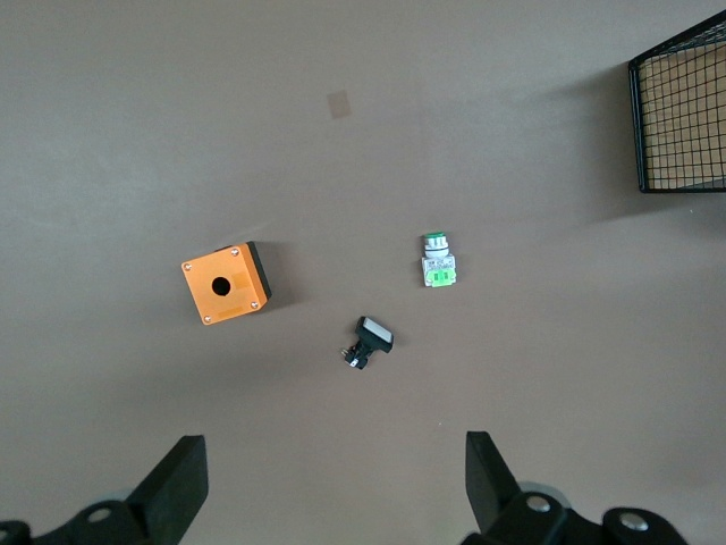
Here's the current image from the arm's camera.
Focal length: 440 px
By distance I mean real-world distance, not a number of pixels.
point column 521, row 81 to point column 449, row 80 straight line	3 inches.
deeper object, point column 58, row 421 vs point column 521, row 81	Point column 58, row 421.
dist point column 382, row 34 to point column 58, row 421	26 inches.
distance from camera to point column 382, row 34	20 inches.
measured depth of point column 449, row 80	20 inches.
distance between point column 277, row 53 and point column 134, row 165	9 inches.
